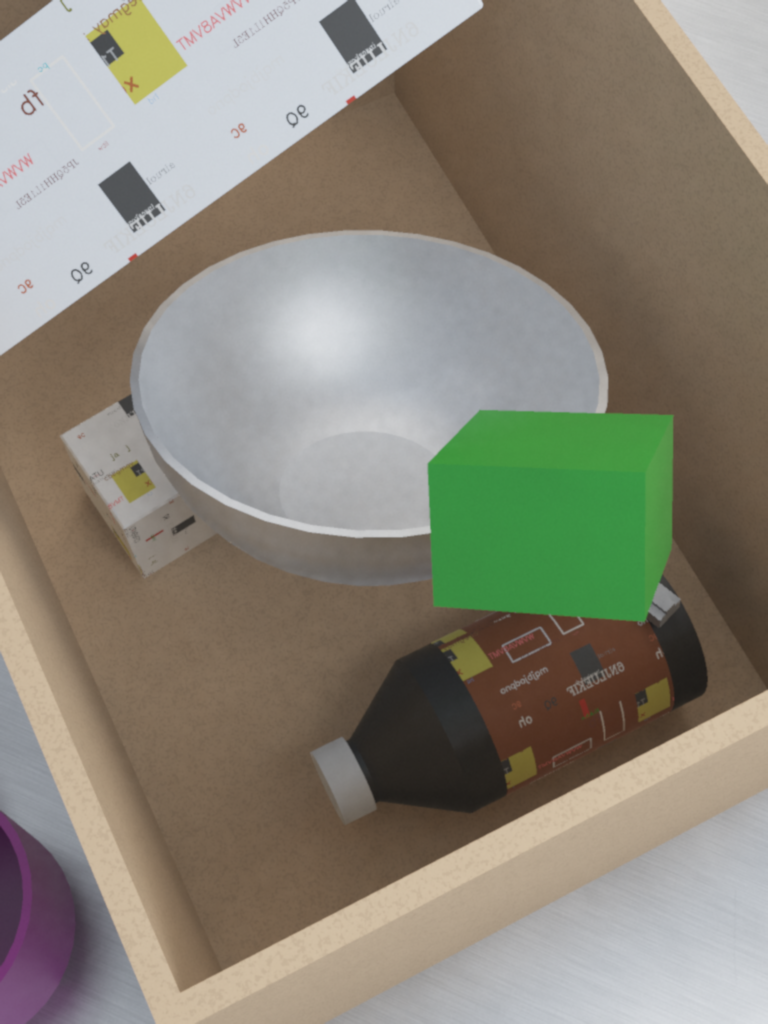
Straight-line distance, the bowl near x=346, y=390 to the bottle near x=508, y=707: 145 millimeters.
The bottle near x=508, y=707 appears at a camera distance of 514 millimeters.
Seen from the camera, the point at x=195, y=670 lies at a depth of 583 millimeters.
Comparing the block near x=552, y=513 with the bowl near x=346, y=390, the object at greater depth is the bowl.
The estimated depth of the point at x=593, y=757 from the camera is 571 millimeters.
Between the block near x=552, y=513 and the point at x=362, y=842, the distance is 228 millimeters.
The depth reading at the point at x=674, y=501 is 589 millimeters.
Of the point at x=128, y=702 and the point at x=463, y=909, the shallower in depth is the point at x=463, y=909.
